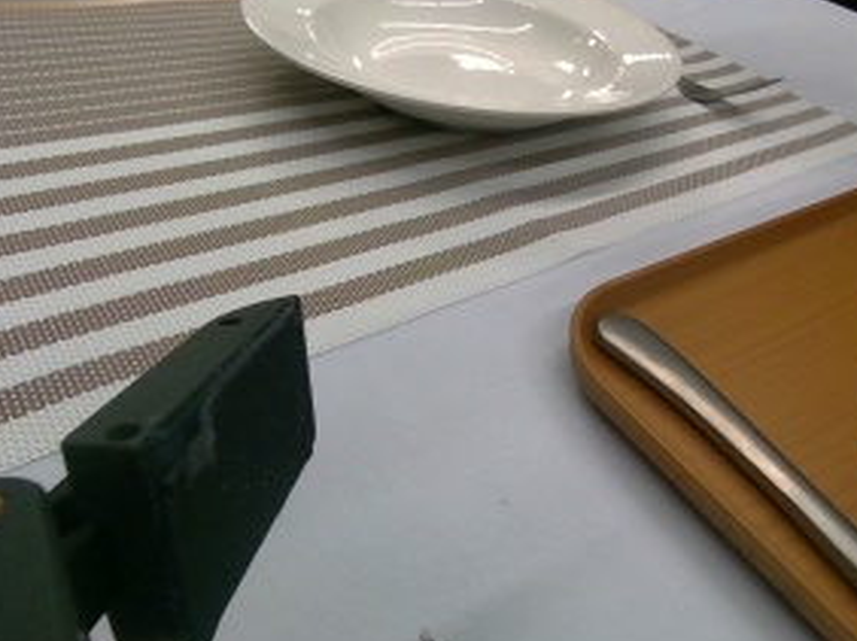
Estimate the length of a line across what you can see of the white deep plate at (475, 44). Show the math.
Actual size ≈ 20.1 cm
Edge pixels: (241, 0), (670, 86)
Size in pixels = √((670 − 241)² + (86 − 0)²) = 438 px
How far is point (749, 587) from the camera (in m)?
0.157
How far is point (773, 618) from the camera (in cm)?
15.2
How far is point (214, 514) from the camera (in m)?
0.071
